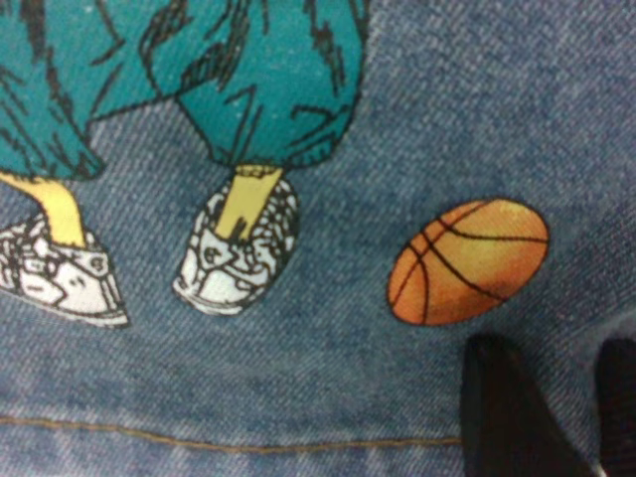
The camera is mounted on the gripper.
A point further along the ray from the hem past the printed orange basketball lies on which side of the printed orange basketball, right or left? right
With pixel rows counted downward from the top edge, which has the smaller row number, the hem or the printed orange basketball? the printed orange basketball
If the robot turned its wrist camera as little as possible so that the printed orange basketball ended up dead centre, would it turn left or right? right
